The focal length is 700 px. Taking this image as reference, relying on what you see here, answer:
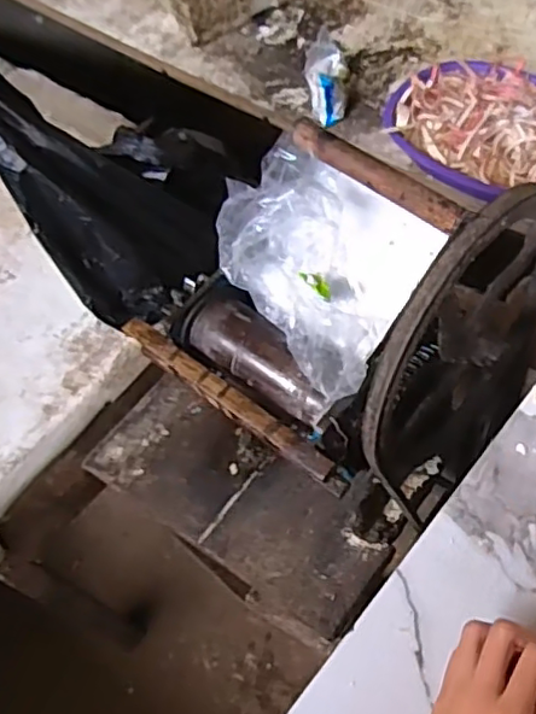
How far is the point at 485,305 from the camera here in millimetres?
538

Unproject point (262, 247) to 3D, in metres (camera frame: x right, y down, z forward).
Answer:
(0.002, -0.084, 0.576)

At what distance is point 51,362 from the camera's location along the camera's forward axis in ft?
3.088

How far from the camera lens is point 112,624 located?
1.354 meters

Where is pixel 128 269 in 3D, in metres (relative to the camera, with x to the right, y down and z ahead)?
(-0.159, -0.102, 0.915)

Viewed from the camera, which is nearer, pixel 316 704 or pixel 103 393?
pixel 316 704

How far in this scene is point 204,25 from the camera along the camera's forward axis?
117.7 centimetres

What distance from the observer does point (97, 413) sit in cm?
92.6

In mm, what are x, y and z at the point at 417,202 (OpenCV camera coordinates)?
(115, -114, 520)

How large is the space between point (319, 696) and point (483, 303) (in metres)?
0.314

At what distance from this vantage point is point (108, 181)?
0.884 m

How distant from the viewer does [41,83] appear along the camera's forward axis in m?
1.277

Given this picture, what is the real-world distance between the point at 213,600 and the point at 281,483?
63.0 cm

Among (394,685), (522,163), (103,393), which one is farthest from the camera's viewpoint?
(103,393)

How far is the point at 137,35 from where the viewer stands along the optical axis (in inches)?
48.39

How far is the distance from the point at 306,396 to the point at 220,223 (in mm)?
153

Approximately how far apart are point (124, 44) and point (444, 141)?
604mm

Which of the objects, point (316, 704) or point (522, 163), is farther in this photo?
point (522, 163)

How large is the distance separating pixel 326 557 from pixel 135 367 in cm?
38.2

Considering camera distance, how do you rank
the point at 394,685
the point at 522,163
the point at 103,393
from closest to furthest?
the point at 394,685
the point at 522,163
the point at 103,393

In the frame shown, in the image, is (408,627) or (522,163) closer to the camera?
(408,627)

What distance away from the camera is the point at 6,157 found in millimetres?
809

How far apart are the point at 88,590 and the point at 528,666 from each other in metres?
1.133
